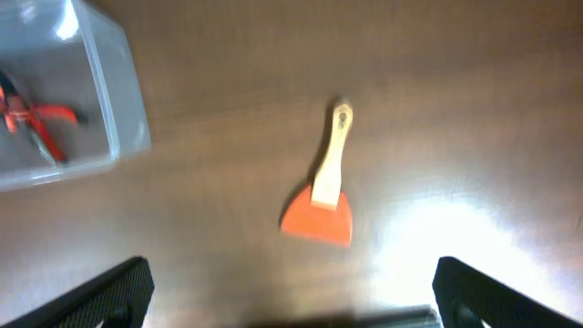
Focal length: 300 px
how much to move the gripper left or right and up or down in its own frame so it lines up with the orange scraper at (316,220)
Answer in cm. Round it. 4 cm right; 17 cm down
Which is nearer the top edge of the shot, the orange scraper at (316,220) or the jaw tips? the orange scraper at (316,220)
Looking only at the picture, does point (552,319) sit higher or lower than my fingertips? lower
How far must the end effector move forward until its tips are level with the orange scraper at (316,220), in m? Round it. approximately 0.27 m
